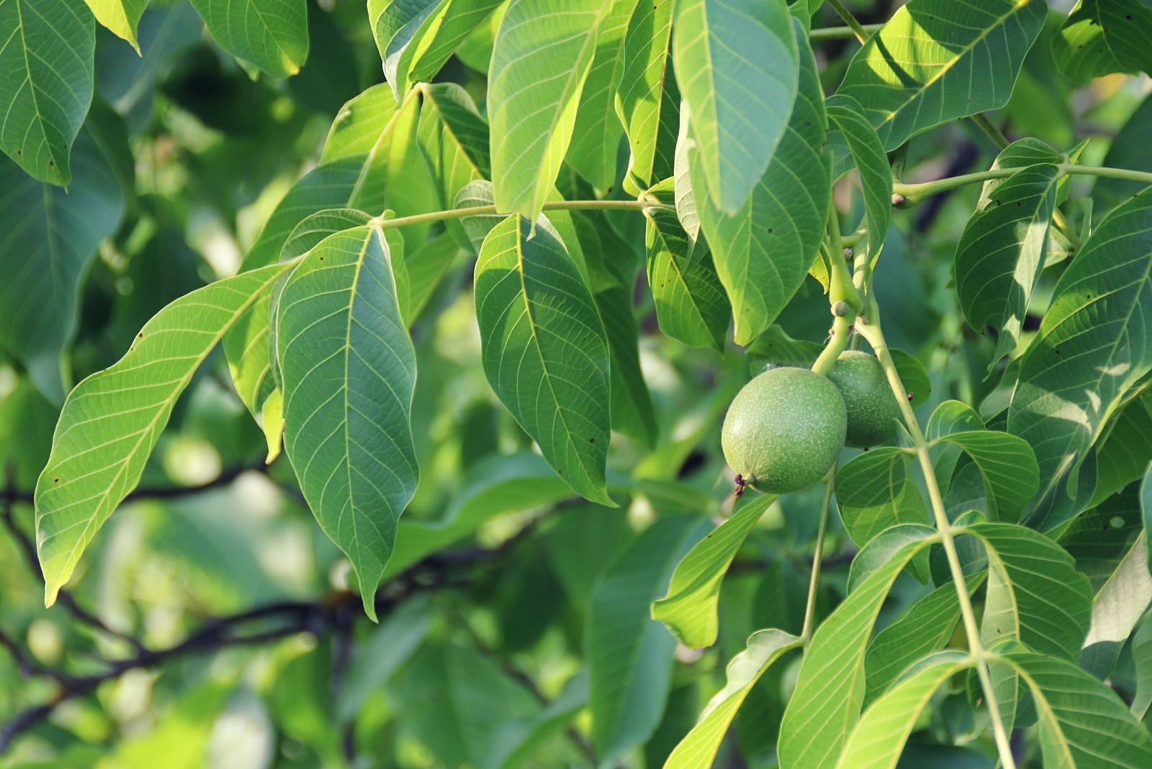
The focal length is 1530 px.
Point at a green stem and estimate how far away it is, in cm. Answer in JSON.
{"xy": [547, 207], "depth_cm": 52.8}
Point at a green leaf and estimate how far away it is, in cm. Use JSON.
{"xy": [349, 396], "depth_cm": 49.3}
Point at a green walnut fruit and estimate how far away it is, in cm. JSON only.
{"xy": [785, 430], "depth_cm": 48.0}
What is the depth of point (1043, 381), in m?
0.509
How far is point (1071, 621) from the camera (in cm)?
47.9
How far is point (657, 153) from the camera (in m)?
0.528
